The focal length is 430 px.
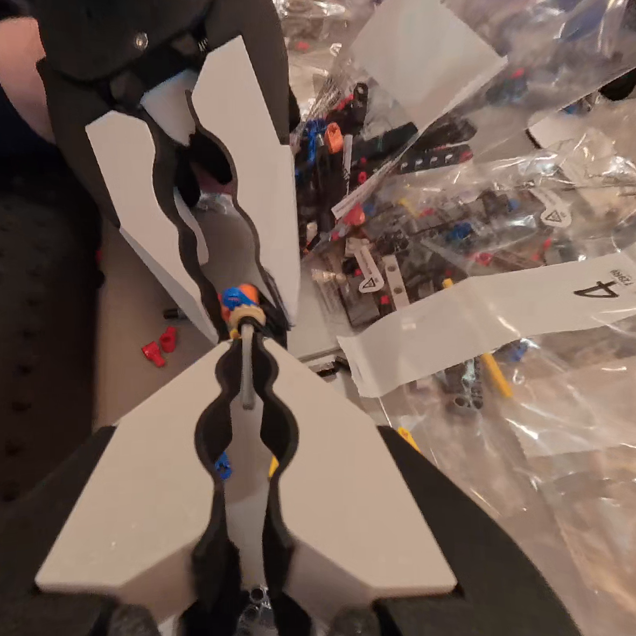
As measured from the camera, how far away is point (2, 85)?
0.255m

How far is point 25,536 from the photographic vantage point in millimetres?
58

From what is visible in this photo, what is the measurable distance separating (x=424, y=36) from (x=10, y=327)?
0.809 ft

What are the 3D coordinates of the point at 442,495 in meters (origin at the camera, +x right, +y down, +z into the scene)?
(0.022, 0.033, 0.079)

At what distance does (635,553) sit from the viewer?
0.543 feet

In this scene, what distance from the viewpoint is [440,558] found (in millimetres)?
66

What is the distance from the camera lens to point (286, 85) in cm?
16.7

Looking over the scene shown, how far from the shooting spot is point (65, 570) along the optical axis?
54 mm

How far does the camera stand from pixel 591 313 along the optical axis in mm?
229

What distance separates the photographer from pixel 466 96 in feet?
0.755

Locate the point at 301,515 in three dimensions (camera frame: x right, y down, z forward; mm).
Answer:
(-3, 35, 70)

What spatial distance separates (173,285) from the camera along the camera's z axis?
171 millimetres

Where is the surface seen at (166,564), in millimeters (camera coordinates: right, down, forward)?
(-23, 38, 58)
